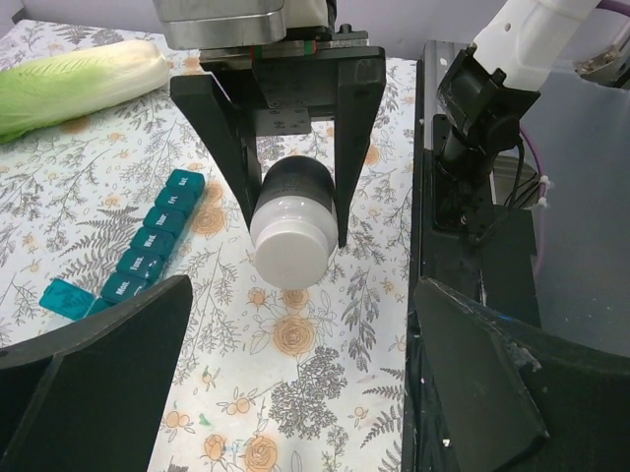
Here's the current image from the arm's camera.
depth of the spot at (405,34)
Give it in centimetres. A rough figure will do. 64
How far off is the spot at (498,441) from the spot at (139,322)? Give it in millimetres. 94
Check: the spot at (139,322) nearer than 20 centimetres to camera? yes
